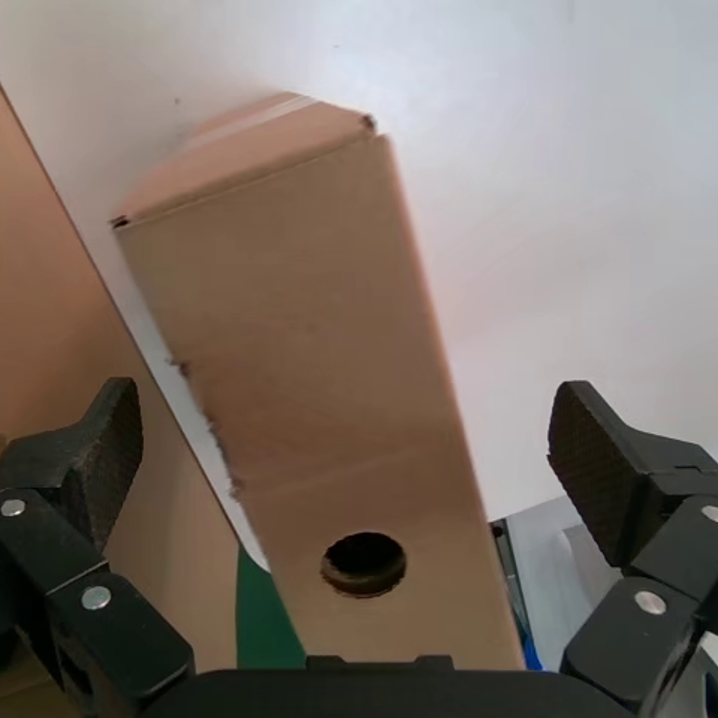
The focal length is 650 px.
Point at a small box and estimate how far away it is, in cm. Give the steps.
Position in the image: (316, 376)
Endpoints: (213, 429), (449, 367)
Size in the image = √((449 − 213)² + (429 − 367)²) = 244 px
Actual size ≈ 4.8 cm
Depth = focal length × actual size / size in the image = 650 × 4.8 / 244 = 12.8 cm
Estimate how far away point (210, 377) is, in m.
0.124
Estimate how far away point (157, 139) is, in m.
0.305
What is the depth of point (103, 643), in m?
0.079
